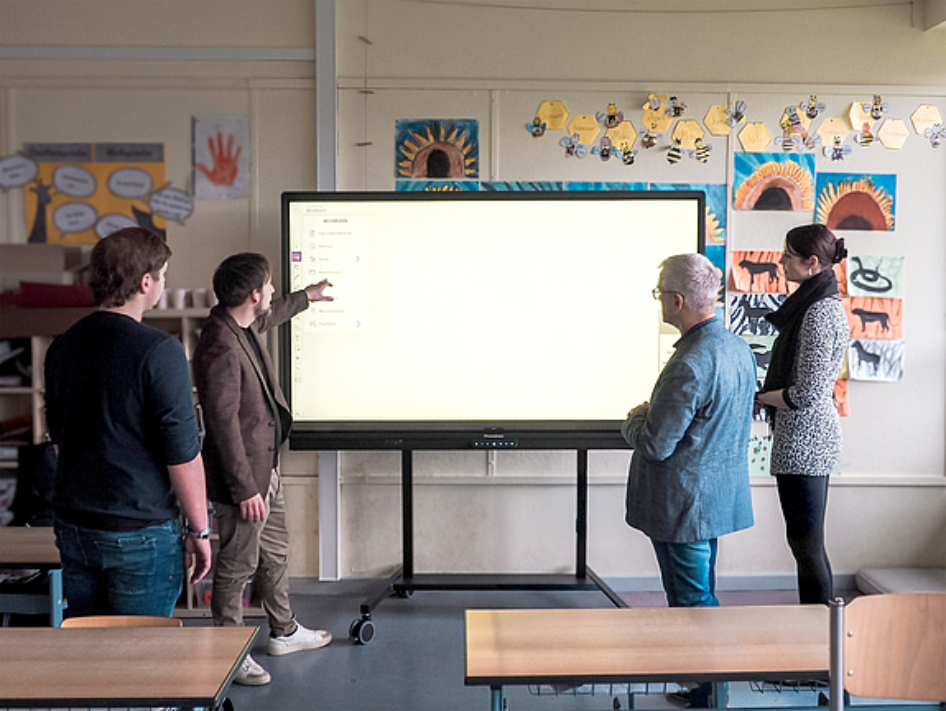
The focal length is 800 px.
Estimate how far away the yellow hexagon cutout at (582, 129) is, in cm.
376.6
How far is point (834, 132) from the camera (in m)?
3.801
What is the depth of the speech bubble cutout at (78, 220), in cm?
373.0
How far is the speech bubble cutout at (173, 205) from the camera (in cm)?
374.8
